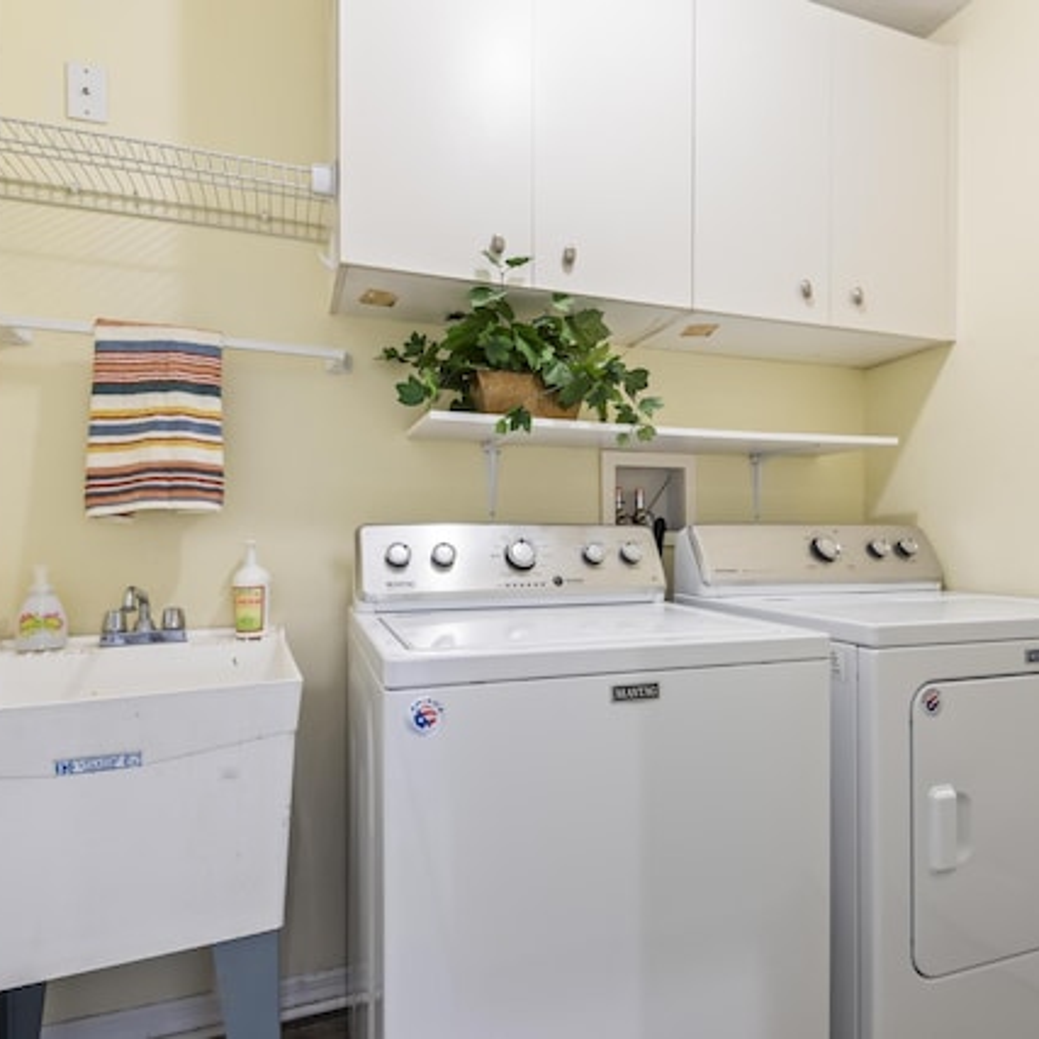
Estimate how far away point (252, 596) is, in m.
1.515
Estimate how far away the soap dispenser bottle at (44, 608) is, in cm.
137.2
